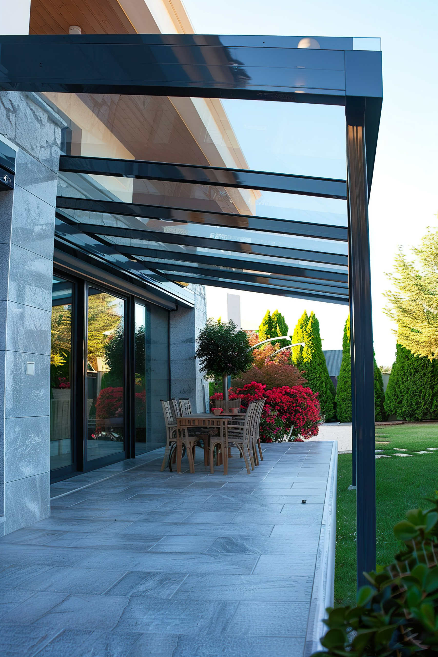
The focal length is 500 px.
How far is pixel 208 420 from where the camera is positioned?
6664 mm

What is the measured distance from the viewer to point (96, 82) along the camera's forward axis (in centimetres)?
301

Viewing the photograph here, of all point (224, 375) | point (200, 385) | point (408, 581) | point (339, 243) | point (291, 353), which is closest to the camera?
point (408, 581)

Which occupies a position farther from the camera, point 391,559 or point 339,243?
point 339,243

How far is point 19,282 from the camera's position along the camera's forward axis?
4305mm

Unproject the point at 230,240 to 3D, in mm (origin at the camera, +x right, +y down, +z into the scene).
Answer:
(154, -1171, 6707)

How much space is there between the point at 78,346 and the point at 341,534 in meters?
4.27

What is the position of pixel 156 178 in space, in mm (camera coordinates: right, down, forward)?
(-606, -1449, 4855)

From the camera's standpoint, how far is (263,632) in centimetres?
237

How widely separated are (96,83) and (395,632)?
3116mm

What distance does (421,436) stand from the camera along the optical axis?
13.1 metres

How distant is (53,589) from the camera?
2953 mm

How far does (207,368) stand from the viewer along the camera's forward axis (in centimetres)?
964

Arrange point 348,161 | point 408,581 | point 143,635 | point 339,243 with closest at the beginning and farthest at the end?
point 408,581, point 143,635, point 348,161, point 339,243

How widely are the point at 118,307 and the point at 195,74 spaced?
599 centimetres

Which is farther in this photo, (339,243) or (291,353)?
(291,353)

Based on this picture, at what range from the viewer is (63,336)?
6.89 metres

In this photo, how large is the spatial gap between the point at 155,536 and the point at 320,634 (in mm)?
1873

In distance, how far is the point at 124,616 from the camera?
2582 mm

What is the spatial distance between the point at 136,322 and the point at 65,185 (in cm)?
424

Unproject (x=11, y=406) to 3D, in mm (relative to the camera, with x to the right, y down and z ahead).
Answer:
(-1708, 646, 4133)

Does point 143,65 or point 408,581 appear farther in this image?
point 143,65

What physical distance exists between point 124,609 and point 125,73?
302cm
